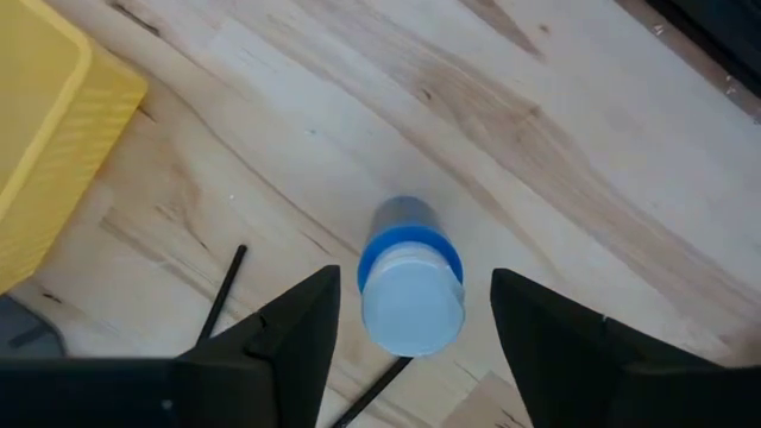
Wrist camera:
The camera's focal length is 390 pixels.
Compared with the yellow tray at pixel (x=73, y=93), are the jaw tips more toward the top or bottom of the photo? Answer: The jaw tips are closer to the bottom edge than the yellow tray at pixel (x=73, y=93).
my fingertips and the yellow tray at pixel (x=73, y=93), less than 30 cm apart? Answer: Yep
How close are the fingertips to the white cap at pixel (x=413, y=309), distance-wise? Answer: The gap is 0.5 in.
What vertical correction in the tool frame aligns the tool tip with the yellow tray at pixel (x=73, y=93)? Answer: Move the gripper 1.9 in up.
